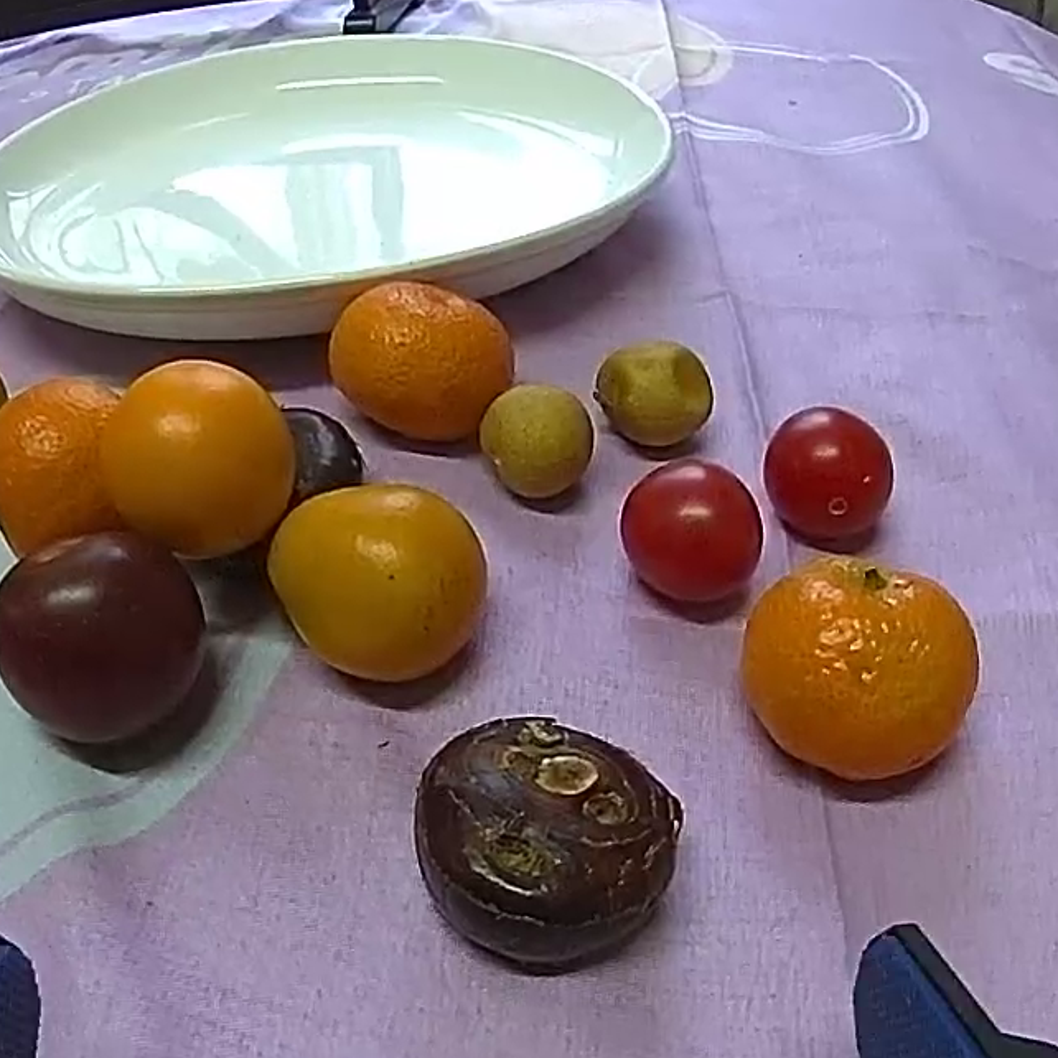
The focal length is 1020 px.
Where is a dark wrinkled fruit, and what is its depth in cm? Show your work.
Position in the image: (543, 828)
Endpoints: (422, 780), (657, 904)
Apparent span = √((657 − 422)² + (904 − 780)²) = 266 px
True span ≈ 4.0 cm
Depth = focal length × true span ÷ apparent span = 1020 × 4.0 ÷ 266 = 15.3 cm
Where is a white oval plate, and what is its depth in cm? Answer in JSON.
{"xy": [231, 195], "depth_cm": 34.7}
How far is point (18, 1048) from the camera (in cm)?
10.3
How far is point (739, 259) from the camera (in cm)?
30.1
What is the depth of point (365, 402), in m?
0.234
